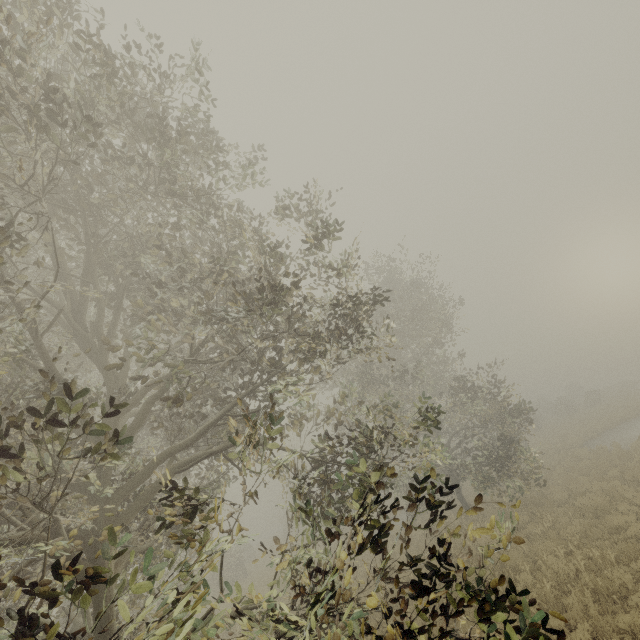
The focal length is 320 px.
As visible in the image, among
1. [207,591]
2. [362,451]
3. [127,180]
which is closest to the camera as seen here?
[207,591]

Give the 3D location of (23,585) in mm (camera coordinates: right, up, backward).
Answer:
(-2277, -2039, -2457)

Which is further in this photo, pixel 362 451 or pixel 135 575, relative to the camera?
pixel 362 451

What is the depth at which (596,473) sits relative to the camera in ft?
48.5

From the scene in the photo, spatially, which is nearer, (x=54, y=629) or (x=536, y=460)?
(x=54, y=629)

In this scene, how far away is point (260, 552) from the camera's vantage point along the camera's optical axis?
111ft

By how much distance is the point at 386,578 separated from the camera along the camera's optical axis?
4.02m

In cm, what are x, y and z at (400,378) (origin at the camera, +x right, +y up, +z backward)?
(378, -275, -1503)

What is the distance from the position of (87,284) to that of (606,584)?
14.3m

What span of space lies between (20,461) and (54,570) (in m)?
1.47

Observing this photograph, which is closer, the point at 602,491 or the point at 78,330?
the point at 78,330

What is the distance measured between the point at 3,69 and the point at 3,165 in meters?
1.54

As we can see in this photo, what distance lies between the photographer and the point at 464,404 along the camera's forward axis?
16.6 metres

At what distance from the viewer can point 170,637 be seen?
2250 mm

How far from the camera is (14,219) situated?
4500mm

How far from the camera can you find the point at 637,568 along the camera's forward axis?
8039 millimetres

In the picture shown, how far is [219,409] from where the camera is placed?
29.1 feet

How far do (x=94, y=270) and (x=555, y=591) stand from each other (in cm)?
1394

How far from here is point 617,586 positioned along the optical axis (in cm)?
770

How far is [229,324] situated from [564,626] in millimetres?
10433

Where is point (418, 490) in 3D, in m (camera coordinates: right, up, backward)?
(1.20, -2.07, -3.89)

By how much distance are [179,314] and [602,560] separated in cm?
1293

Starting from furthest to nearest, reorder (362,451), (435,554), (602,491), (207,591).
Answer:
(602,491), (362,451), (435,554), (207,591)
